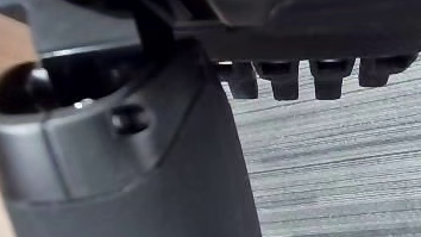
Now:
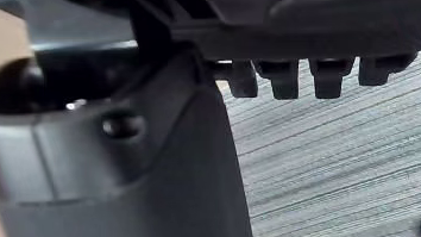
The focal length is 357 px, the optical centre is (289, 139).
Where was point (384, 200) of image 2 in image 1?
[415, 175]
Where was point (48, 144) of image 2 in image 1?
moved
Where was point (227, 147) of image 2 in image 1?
on the gripper
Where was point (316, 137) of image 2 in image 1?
[356, 101]
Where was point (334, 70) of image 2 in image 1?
on the gripper
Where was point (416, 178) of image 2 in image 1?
out of view
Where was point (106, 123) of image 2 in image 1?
on the gripper
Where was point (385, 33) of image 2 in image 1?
on the gripper
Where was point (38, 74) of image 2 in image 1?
on the gripper
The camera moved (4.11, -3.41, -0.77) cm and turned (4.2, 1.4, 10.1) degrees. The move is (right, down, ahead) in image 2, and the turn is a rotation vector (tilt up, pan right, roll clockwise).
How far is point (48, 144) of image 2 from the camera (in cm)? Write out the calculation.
Same point in image 1: it moved, so can't triangulate
Depth by eye ~ 4.1 cm
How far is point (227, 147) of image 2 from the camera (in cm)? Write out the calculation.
Same point in image 1: it moves with the camera, so can't triangulate
Depth by eye ~ 7.2 cm
